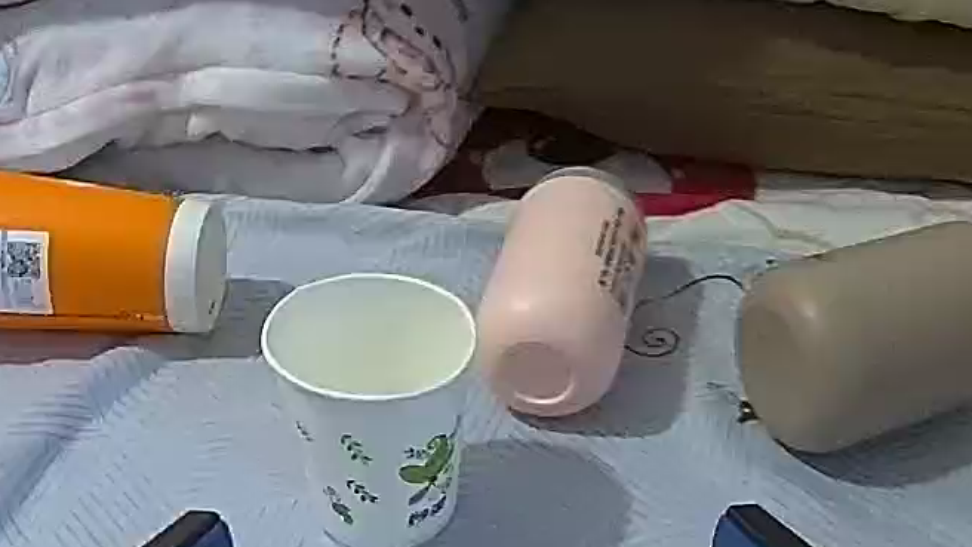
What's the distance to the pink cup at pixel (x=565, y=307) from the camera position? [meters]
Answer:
0.425 meters.
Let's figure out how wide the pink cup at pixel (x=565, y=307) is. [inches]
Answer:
2.4 inches.
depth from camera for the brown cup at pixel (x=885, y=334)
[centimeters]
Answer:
39.1 centimeters.
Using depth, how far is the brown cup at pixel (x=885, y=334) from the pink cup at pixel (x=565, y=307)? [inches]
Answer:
4.8 inches.
